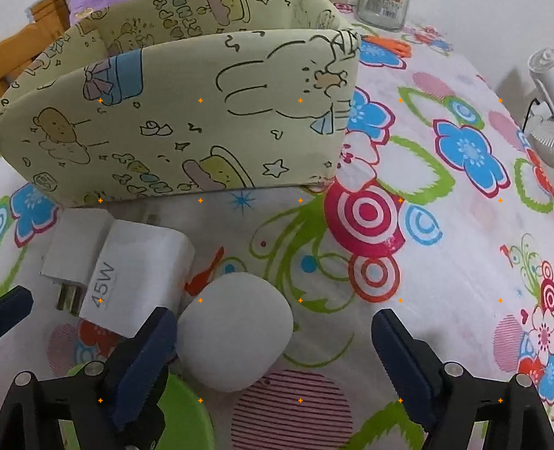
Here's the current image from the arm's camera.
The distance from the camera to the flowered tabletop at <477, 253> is 144 millimeters.
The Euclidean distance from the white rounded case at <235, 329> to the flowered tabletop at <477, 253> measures 153 millimeters.
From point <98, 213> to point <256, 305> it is 104 millimeters.
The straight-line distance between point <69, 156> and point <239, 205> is 103 millimeters.
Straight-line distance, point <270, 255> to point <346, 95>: 88 millimeters.
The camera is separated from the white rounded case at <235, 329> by 112 millimeters.
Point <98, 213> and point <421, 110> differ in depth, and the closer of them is point <98, 213>.
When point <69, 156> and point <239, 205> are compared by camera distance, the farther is point <239, 205>.
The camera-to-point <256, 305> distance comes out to 117 millimeters.
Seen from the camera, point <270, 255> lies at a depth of 146 millimeters.
